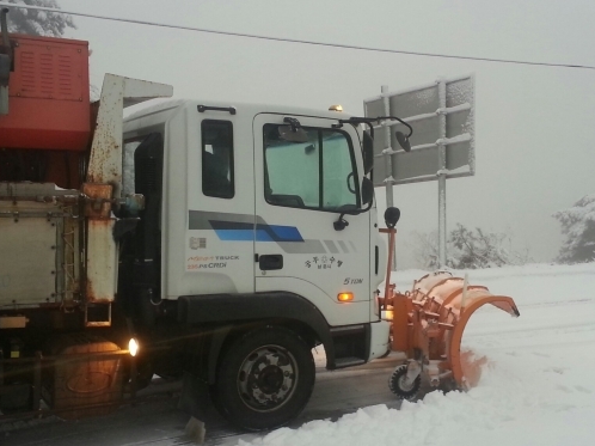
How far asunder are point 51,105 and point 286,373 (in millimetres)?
2840

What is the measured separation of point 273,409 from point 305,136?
2.33m

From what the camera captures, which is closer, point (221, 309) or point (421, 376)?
point (221, 309)

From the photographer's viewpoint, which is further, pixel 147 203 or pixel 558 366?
pixel 558 366

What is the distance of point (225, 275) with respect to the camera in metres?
5.74

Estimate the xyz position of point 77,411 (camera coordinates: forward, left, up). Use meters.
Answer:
(5.65, 1.75, -1.50)

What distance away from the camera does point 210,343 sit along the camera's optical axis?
5.80 meters

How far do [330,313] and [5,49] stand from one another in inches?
129

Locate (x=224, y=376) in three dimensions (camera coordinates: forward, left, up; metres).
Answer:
(5.78, 0.60, -1.26)

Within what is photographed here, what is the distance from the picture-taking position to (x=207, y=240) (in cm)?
567

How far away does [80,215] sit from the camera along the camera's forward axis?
5212 mm

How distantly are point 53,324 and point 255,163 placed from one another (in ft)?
6.61

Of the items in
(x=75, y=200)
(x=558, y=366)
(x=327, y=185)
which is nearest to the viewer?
(x=75, y=200)

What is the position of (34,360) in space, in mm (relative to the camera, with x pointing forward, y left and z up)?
(5449, 2003, -1049)

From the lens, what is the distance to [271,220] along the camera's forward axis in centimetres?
587

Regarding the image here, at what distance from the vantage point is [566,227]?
2915cm

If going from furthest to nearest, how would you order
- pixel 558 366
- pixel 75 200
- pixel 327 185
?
pixel 558 366 → pixel 327 185 → pixel 75 200

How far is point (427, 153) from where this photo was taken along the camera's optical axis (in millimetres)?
14605

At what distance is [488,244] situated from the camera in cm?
1971

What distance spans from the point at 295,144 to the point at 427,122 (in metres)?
8.92

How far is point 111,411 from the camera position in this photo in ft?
19.1

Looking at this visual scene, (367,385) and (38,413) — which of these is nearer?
(38,413)

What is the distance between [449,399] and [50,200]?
3.60 meters
